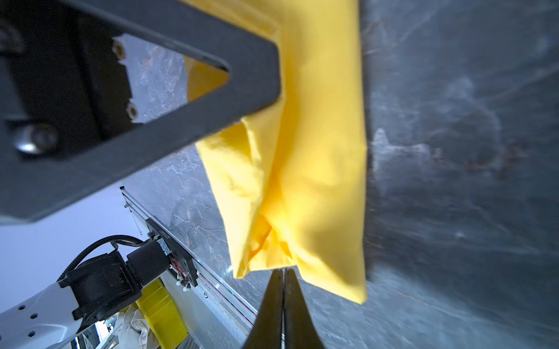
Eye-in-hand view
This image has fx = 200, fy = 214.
What's the front-to-back distance from the spot at (x=93, y=87) to the spot at (x=244, y=291), relative to the camera?
Options: 7.8 cm | 32.1 cm | 65.1 cm | 15.8 cm
15.8 cm
Looking at this photo, what's the depth of the spot at (x=400, y=51)?
Options: 8.9 cm | 6.1 cm
6.1 cm
Which of the spot at (x=53, y=292) or the spot at (x=95, y=236) is the shorter distance from the camera?
Options: the spot at (x=95, y=236) | the spot at (x=53, y=292)
the spot at (x=53, y=292)
How far is the spot at (x=376, y=230) from where the picture was taken?
Options: 5.7 cm | 8.9 cm | 13.6 cm
8.9 cm
I'd like the distance from the camera to the spot at (x=344, y=143).
Options: 2.5 cm | 4.3 cm | 7.5 cm
7.5 cm
what's the real distance the spot at (x=95, y=236) to the spot at (x=376, y=230)
Options: 199.2 cm | 76.2 cm | 47.2 cm | 123.3 cm
76.2 cm
Measure the straight-line distance from the spot at (x=93, y=87) to the spot at (x=244, y=291).
Options: 22.1 cm | 14.1 cm
22.1 cm
